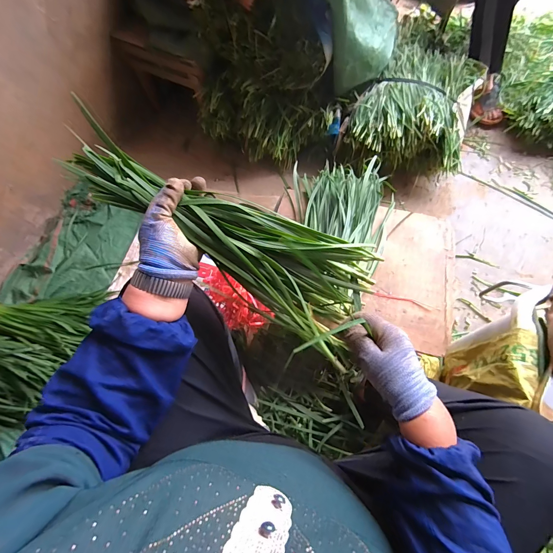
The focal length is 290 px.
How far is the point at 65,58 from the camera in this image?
3.006 feet

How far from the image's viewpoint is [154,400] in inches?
13.96

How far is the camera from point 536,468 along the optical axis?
350mm

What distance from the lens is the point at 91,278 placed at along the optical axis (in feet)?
3.31

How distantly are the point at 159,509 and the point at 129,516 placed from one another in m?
0.02

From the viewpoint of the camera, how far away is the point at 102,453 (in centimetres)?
30.9

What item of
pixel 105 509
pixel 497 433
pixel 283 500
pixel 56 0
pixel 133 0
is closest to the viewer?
pixel 105 509

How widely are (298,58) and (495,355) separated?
37.62 inches

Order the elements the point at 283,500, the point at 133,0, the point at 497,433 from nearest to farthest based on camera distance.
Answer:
1. the point at 283,500
2. the point at 497,433
3. the point at 133,0

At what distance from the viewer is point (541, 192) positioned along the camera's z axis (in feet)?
3.57

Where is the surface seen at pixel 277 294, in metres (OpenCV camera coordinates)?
(0.002, 0.023, 0.388)

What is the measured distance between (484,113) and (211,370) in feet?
4.74

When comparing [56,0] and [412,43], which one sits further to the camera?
[412,43]

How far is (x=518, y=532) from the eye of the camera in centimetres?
35.0

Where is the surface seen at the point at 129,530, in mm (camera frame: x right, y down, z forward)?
(-104, 179, 207)

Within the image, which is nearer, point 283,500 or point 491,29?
point 283,500

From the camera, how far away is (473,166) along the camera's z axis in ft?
3.77

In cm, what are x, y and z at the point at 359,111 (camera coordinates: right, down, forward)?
(27.9, -55.5, 98.8)

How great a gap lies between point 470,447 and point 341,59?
3.439 ft

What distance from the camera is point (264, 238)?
1.252ft

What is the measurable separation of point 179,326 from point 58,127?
100.1 centimetres

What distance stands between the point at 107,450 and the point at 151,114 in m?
1.35

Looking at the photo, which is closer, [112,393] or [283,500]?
[283,500]
